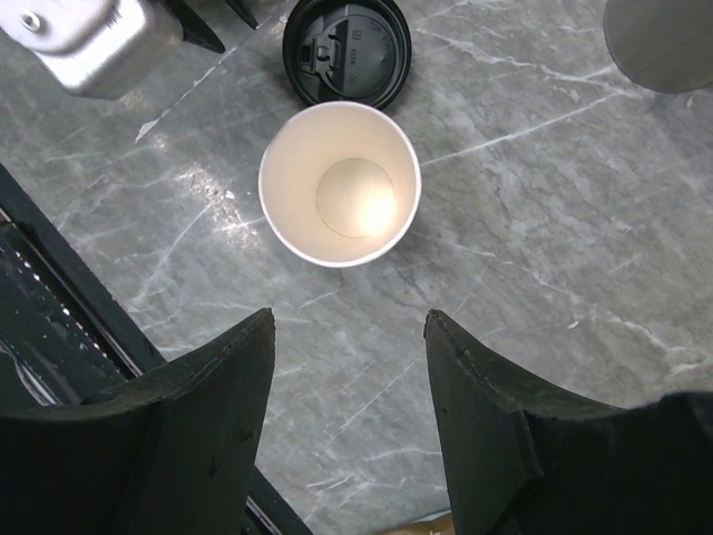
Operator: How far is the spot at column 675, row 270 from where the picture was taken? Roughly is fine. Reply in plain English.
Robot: The spot at column 675, row 270 sits about 335mm away.
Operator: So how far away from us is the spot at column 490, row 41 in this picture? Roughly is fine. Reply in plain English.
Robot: That's 330mm.
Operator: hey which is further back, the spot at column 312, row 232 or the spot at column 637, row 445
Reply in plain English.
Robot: The spot at column 312, row 232 sits farther back.
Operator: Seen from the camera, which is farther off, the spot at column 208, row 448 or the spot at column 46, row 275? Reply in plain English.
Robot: The spot at column 46, row 275 is further.
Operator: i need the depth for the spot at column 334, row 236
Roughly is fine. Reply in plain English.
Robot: Looks like 328mm.
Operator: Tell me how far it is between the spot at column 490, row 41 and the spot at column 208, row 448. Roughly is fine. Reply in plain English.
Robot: They're about 342mm apart.
